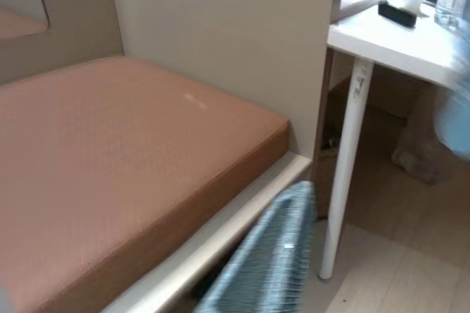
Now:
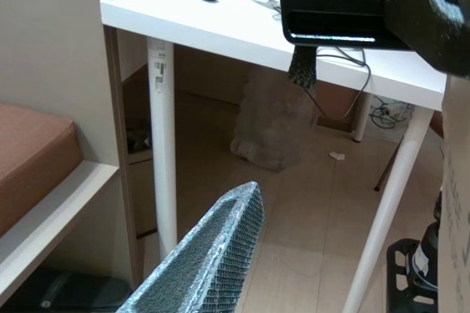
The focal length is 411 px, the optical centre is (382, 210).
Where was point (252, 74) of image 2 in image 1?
[422, 93]
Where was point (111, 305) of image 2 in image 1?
hidden
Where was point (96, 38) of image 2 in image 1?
[318, 54]
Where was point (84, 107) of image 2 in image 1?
[298, 109]
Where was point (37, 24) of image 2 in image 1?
[281, 44]
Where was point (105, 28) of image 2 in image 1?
[327, 48]
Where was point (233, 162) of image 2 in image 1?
[392, 170]
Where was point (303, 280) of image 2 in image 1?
[439, 290]
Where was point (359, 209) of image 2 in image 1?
out of view
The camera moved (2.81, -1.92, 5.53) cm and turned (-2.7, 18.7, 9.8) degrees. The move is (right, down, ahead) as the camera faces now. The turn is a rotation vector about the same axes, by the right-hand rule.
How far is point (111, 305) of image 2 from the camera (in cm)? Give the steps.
Match in image 1: hidden, so can't triangulate
Depth ~ 90.8 cm
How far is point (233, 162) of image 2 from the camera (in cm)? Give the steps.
Match in image 1: (392, 170)
Lens distortion: small
Without the rotation = (392, 170) rotated by (2.7, -18.7, -9.8) degrees = (245, 159)
Parallax in x = 245 - 233 = 12 px
Pixels from centre = 245 - 382 = -137 px
Depth = (focal length * move right - pixels from centre * move ahead) / parallax = (411 * 2.81 - (-137) * 5.53) / 12 = (1154.91 - (-757.61)) / 12 = 1912.52 / 12 = 159.4 cm
